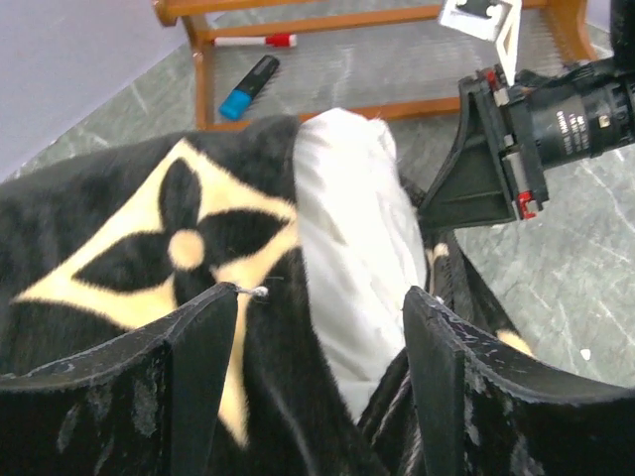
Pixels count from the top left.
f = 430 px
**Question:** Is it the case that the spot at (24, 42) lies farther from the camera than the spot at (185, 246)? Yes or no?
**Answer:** Yes.

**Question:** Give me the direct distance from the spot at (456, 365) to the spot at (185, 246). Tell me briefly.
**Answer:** ~16 cm

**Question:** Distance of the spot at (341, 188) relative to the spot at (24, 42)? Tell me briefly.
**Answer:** 43 cm or so.

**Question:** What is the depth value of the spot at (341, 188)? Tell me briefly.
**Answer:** Somewhere near 25 cm.

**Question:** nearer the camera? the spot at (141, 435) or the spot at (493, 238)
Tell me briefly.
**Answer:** The closer one is the spot at (141, 435).

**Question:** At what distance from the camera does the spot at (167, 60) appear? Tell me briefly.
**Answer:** Looks like 60 cm.

